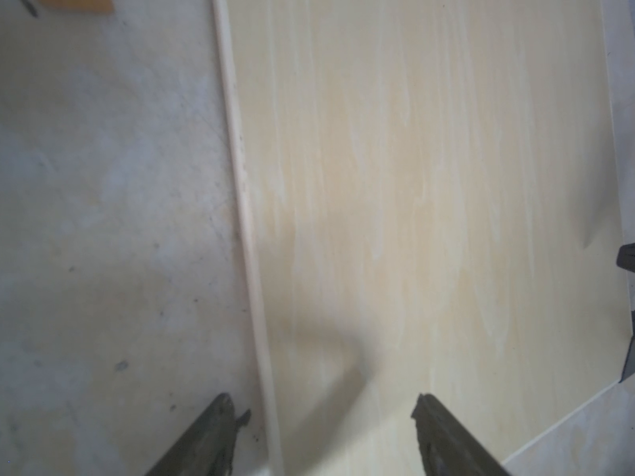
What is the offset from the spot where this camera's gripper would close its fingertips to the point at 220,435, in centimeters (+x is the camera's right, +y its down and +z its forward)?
(-3.0, 0.0, -1.5)

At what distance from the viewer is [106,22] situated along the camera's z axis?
0.084 meters

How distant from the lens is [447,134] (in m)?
0.142

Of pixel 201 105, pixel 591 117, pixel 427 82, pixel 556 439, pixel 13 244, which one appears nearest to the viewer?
pixel 13 244

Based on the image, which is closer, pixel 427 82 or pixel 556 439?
pixel 427 82

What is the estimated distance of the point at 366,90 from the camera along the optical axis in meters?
0.120

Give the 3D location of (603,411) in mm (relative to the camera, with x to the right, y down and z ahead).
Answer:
(231, 131, 206)

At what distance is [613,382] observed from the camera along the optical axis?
213 mm

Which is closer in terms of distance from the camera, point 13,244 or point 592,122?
point 13,244

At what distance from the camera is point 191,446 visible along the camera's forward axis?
0.217 feet

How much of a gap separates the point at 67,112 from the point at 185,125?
31 millimetres

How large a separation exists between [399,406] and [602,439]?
0.730 ft

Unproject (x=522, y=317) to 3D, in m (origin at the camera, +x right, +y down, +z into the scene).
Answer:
(0.126, 0.046, 0.161)

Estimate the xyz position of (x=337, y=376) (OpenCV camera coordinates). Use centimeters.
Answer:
(0.8, 5.3, 10.5)

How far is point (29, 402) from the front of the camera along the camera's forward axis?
7.0 cm

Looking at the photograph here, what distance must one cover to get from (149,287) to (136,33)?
7.5cm

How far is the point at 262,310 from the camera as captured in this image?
95mm

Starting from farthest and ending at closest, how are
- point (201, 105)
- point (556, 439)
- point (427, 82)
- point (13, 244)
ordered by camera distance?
point (556, 439) > point (427, 82) > point (201, 105) > point (13, 244)

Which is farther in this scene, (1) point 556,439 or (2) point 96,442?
(1) point 556,439

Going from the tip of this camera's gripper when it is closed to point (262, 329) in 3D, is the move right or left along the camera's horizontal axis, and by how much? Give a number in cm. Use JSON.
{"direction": "left", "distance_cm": 2.0}

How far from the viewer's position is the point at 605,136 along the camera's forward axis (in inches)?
9.11

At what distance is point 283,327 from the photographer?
98 millimetres

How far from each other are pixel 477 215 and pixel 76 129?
0.175 m

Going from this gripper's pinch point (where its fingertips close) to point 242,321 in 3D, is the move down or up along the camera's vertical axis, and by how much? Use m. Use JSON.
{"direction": "up", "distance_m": 0.027}

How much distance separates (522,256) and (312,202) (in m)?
0.145

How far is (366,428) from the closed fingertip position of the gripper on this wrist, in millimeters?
33

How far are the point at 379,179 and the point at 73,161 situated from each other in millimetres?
107
